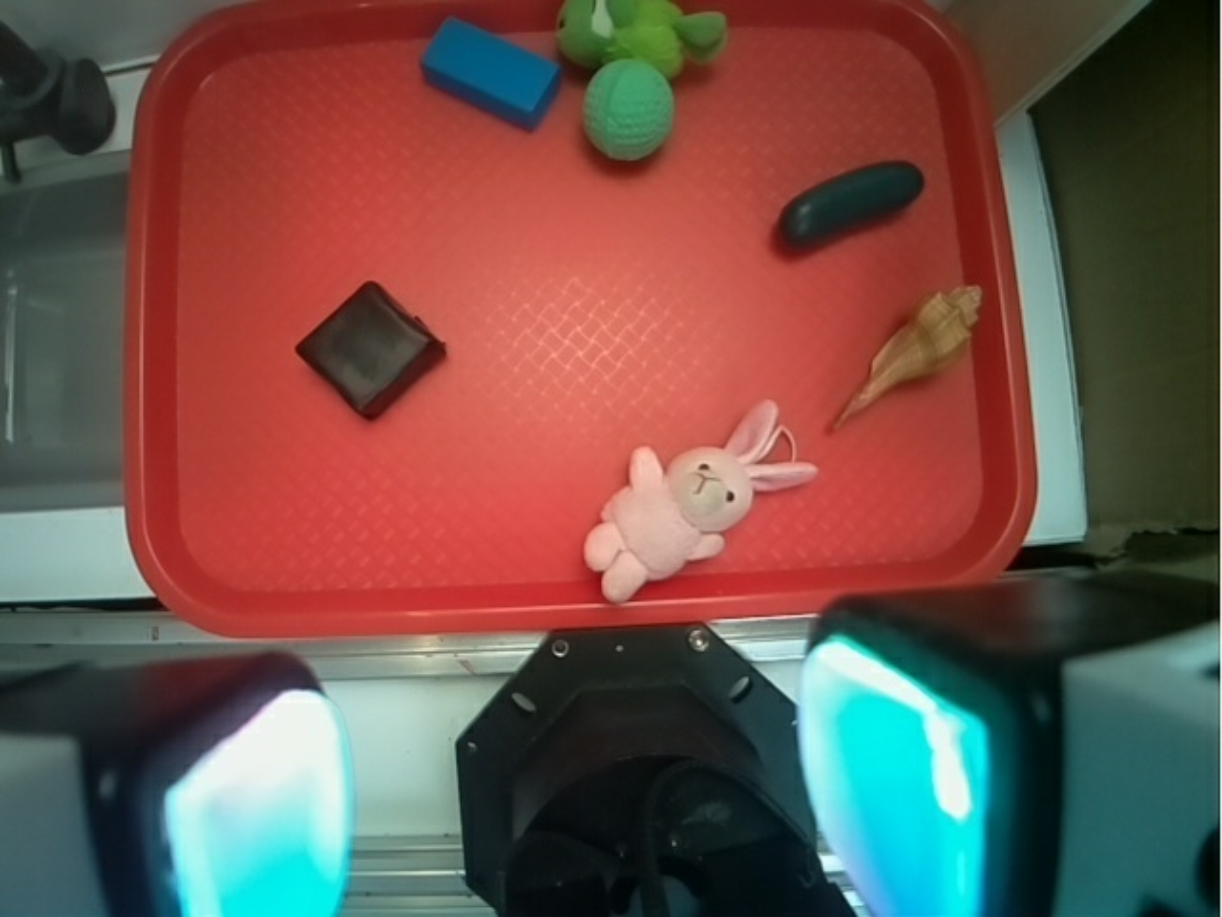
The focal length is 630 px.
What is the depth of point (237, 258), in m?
0.285
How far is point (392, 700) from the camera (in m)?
0.275
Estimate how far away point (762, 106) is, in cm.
29.2
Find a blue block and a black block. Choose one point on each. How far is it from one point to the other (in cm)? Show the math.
Blue block: pixel (491, 71), depth ≈ 28.1 cm
Black block: pixel (369, 346), depth ≈ 26.0 cm
Offset in the image plane ≈ 14.0 cm
Depth offset = 28.1 − 26.0 = 2.1 cm
Distance = √(offset in the image plane² + depth offset²) = √(14.0² + 2.1²) = 14.2 cm
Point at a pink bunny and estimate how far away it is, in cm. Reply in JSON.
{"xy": [684, 505], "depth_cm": 24.9}
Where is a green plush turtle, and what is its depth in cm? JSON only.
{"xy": [638, 35], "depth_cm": 26.2}
